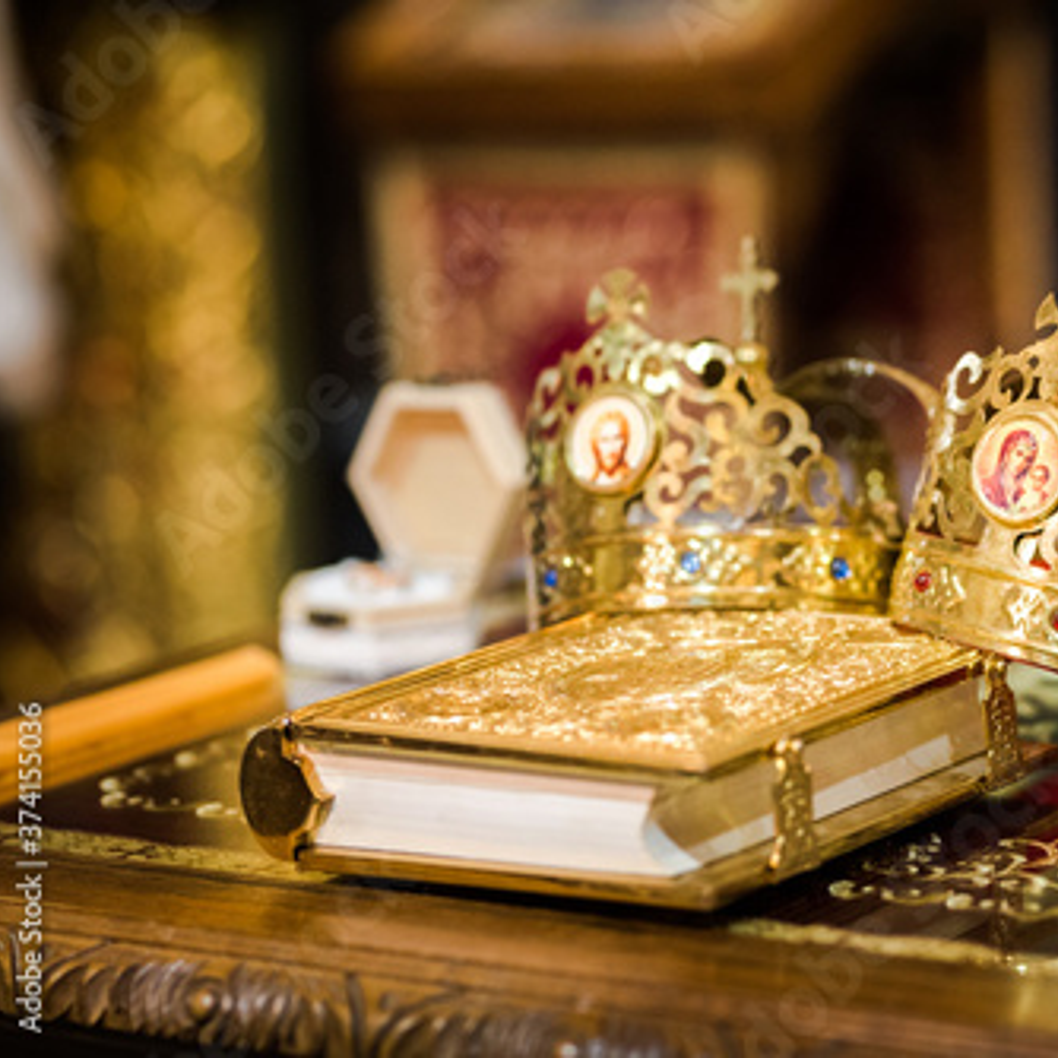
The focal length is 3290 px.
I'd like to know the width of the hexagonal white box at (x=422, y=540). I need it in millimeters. 104
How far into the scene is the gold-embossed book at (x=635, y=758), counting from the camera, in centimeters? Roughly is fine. 121
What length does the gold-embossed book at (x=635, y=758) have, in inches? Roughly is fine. 12
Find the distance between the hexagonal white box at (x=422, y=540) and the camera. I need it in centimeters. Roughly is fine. 176
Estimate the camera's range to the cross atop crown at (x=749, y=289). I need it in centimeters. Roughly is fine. 151
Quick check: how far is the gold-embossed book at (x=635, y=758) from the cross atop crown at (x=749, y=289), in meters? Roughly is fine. 0.37
